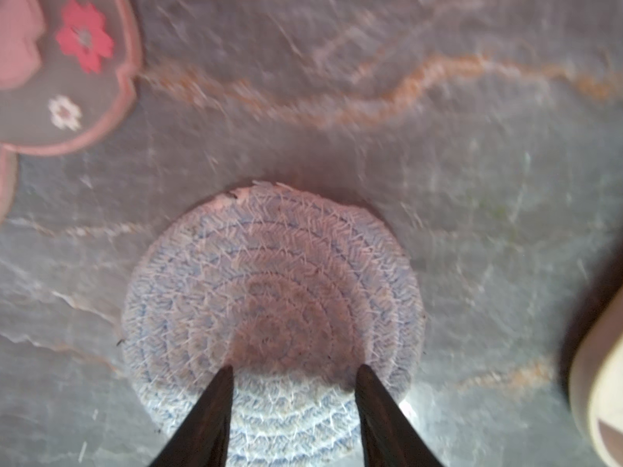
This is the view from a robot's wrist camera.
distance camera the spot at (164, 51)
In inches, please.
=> About 3.2 inches
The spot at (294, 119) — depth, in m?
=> About 0.088 metres
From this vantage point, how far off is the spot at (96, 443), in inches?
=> About 4.1 inches
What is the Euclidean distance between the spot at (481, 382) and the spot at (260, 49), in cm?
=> About 14.1 centimetres
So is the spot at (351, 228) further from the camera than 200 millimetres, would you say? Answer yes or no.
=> No
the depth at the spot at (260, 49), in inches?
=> About 3.3 inches
